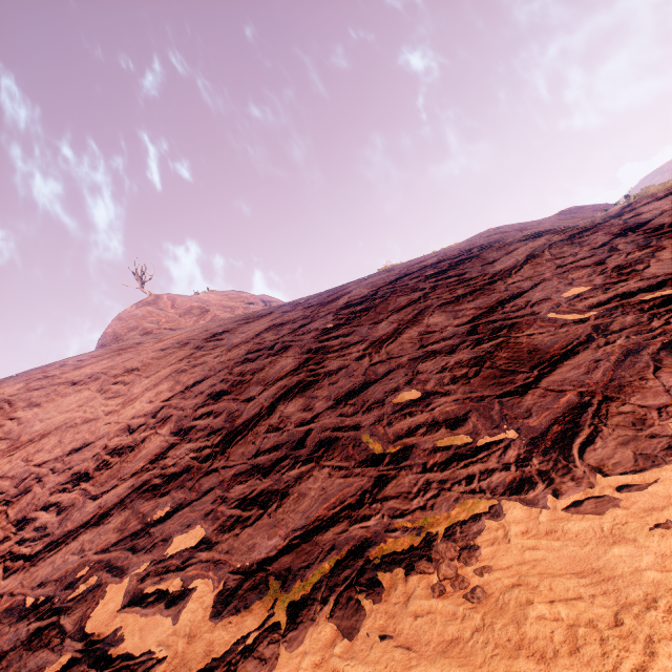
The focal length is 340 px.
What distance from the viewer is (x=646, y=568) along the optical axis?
4.94 ft

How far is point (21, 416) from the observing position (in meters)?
9.96

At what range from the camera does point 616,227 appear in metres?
6.56

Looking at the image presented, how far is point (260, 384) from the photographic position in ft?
22.5

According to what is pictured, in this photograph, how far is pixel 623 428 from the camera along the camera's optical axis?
2424mm

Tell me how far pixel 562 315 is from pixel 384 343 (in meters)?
2.73

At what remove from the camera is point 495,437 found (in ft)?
9.98

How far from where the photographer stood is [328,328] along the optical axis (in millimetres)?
8023

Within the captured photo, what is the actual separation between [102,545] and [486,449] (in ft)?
16.5

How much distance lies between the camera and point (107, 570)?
3895 mm

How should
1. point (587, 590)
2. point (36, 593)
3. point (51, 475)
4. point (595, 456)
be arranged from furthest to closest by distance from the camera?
point (51, 475) > point (36, 593) > point (595, 456) > point (587, 590)

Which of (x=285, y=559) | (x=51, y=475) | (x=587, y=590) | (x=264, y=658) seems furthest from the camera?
(x=51, y=475)

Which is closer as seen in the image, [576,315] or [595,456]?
[595,456]

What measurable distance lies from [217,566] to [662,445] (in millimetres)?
3595

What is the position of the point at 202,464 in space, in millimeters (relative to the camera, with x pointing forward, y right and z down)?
(5312, -2117, 2034)

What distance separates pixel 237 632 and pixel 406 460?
6.20 ft

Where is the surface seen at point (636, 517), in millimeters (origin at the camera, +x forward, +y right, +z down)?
(1783, 1597, 961)

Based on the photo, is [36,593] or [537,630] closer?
[537,630]

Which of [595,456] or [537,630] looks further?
[595,456]

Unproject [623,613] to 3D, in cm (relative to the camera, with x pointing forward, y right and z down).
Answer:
(135, 116, 112)

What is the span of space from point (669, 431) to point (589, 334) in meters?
1.83

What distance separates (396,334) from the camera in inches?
247

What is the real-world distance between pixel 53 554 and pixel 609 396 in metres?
7.20
